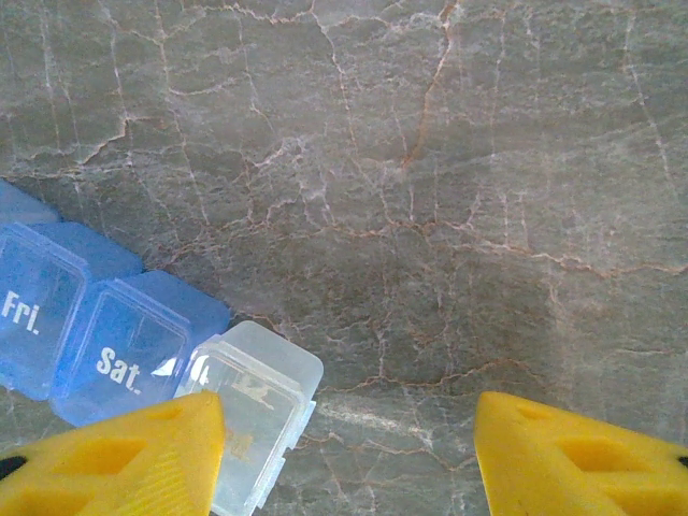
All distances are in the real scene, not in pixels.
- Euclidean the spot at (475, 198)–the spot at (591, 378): 52 millimeters
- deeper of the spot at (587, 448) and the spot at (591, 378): The spot at (591, 378)
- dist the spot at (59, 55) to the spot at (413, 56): 96 millimeters
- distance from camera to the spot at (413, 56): 98 millimeters
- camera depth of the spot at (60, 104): 116 millimeters
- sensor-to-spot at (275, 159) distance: 107 millimeters
